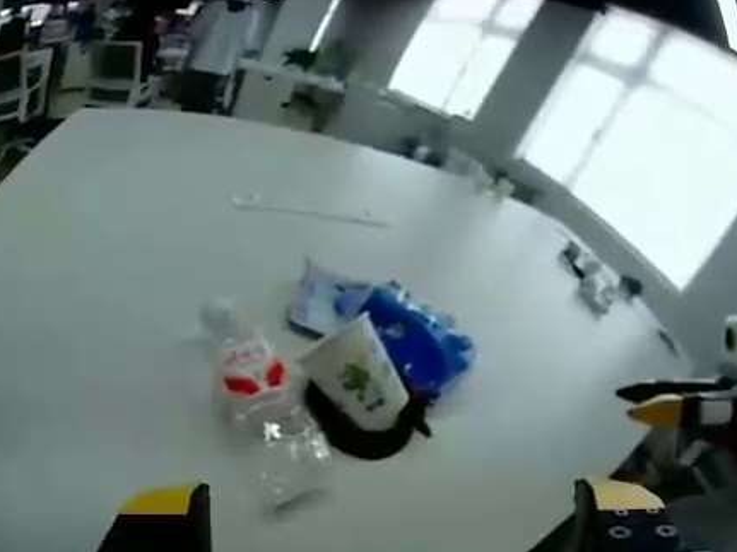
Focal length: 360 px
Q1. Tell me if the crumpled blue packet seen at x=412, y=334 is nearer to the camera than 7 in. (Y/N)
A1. N

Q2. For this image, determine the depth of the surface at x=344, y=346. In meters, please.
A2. 0.269 m

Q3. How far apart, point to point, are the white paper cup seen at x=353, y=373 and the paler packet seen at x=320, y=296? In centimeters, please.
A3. 16.3 cm

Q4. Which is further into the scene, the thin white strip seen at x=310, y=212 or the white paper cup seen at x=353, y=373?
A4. the thin white strip

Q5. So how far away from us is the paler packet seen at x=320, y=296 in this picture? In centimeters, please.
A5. 41.7 cm

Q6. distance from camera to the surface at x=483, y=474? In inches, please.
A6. 12.0 in

